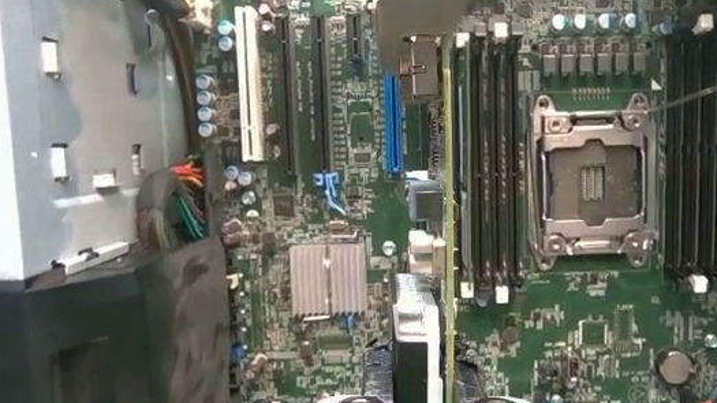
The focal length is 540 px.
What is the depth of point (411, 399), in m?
0.12
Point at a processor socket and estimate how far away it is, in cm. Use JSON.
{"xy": [593, 159], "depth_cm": 31.4}
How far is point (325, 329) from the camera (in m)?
0.33
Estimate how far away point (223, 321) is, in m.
0.29
